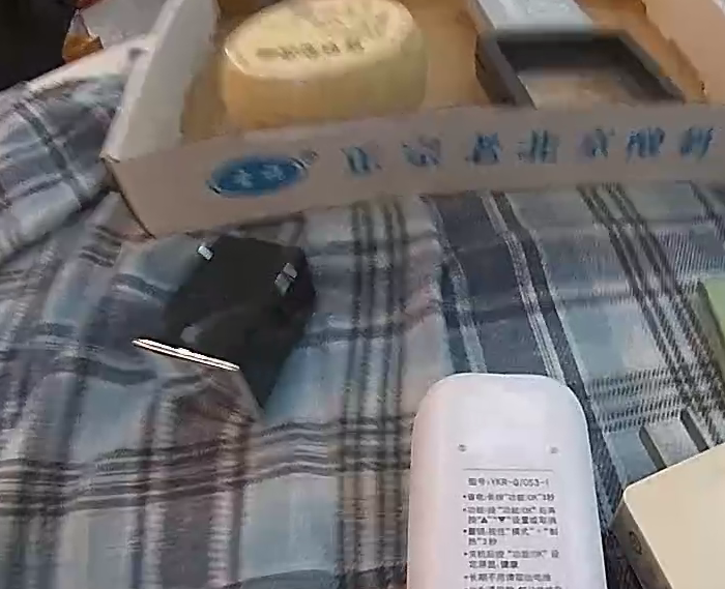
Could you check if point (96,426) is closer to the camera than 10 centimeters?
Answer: Nope.
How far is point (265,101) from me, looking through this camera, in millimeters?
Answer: 202 millimeters.
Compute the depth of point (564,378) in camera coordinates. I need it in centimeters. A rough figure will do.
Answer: 17 centimeters.
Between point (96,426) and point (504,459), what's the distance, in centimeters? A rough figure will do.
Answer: 12 centimeters.
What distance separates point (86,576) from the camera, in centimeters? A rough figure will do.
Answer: 15 centimeters.
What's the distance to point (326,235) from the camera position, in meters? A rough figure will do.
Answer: 0.20 meters.
